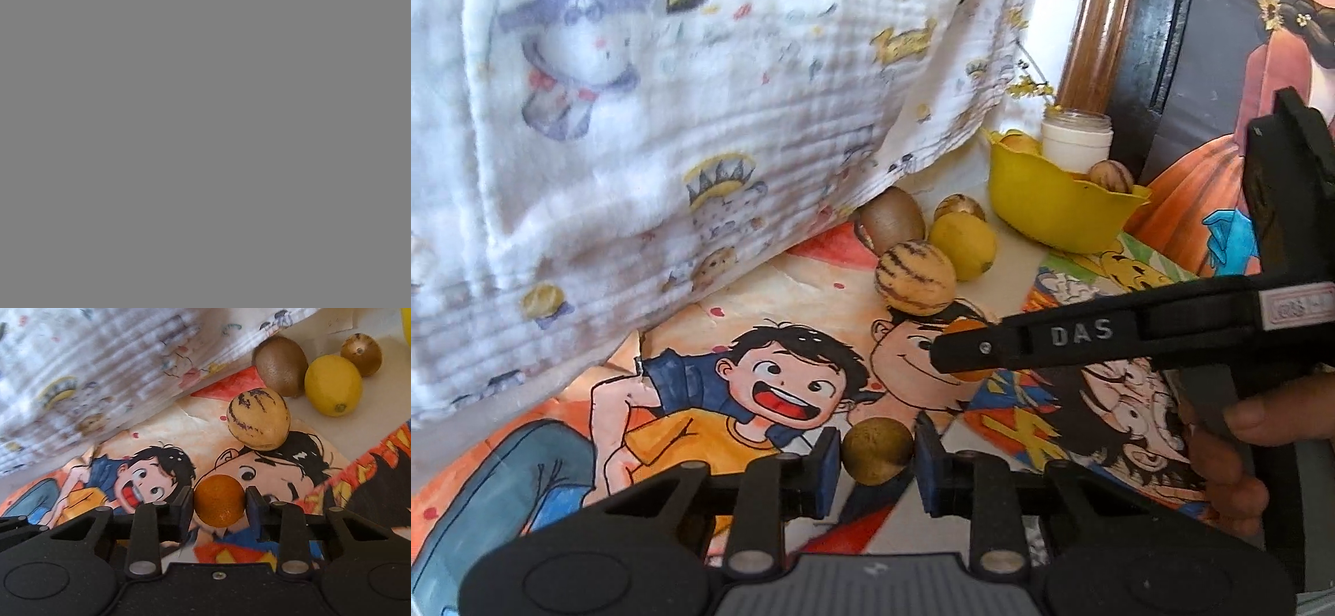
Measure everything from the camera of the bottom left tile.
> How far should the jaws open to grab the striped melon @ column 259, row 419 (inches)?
Just about 2 inches.
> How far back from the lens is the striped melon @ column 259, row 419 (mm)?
The camera is 193 millimeters from the striped melon @ column 259, row 419.
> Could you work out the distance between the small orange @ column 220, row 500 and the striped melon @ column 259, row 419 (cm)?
That's roughly 9 centimeters.
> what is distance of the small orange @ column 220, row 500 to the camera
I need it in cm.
It's about 12 centimeters away.
